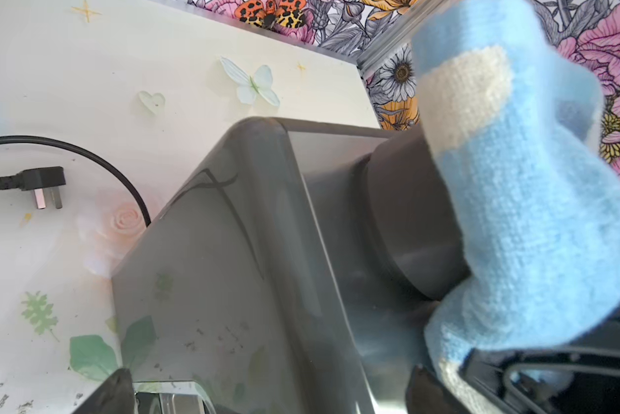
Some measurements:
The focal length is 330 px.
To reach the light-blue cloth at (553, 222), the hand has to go right.
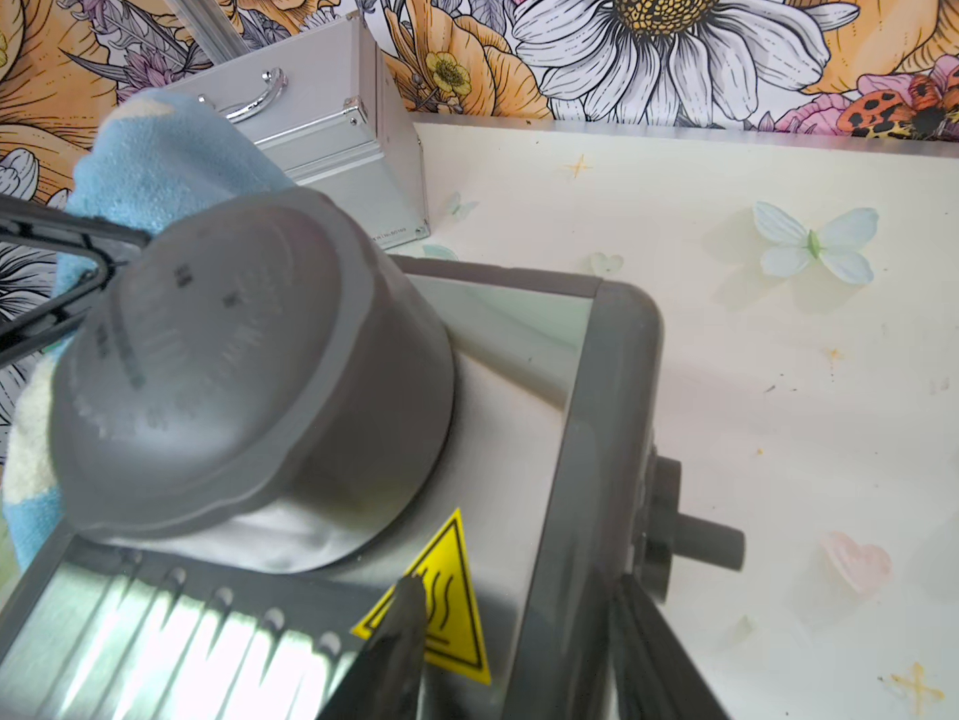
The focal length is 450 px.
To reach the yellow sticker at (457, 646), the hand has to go left.
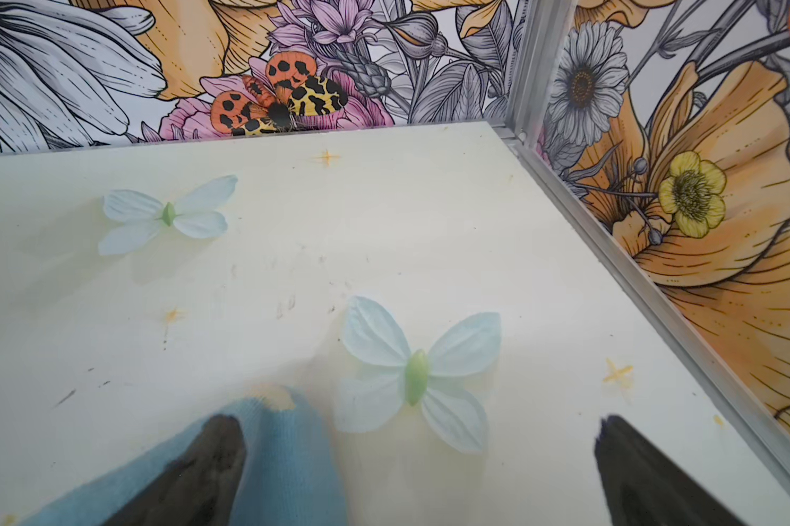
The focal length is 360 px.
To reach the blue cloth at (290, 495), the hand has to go left.
